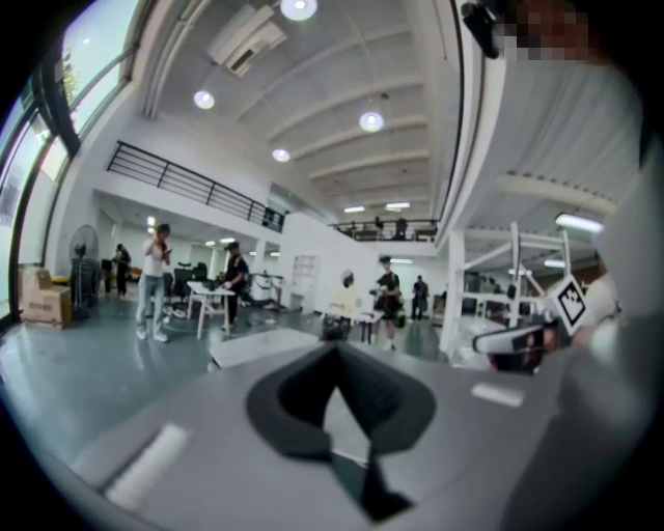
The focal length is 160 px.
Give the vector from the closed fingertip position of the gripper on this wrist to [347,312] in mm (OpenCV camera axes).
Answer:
(170, 553, 1902)

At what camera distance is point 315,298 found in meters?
4.83

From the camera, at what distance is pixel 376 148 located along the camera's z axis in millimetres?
5038

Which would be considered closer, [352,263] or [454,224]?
[454,224]

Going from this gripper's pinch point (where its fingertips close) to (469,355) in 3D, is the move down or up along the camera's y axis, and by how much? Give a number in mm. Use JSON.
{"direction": "down", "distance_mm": 1096}

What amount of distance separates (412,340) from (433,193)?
5.84m

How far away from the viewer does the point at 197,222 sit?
3.59m

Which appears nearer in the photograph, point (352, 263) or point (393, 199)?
point (352, 263)

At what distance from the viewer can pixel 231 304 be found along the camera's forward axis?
255.6cm

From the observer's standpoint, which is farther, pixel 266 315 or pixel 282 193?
pixel 282 193

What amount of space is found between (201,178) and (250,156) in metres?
2.02

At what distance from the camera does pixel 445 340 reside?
240.3 cm

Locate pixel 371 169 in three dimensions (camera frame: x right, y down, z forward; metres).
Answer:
(1.662, -4.233, 6.028)

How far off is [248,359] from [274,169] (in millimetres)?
6811

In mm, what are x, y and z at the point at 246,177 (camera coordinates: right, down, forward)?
(-2993, -3072, 4535)

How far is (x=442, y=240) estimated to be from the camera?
3.49 m

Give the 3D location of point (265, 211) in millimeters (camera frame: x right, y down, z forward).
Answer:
(-2586, -2120, 5441)

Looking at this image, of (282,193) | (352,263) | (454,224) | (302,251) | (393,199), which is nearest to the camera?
(454,224)

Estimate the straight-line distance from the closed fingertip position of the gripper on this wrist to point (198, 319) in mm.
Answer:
3663

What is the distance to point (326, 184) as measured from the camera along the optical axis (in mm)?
7461

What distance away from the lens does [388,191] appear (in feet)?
23.96

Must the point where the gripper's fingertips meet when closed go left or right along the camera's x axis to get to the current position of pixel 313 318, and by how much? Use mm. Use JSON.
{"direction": "left", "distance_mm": 543}

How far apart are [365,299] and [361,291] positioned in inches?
9.19

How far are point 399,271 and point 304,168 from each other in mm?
6330

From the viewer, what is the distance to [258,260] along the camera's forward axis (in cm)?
516.4

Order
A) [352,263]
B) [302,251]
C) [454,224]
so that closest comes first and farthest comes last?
[454,224]
[352,263]
[302,251]

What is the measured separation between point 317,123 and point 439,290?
24.320ft
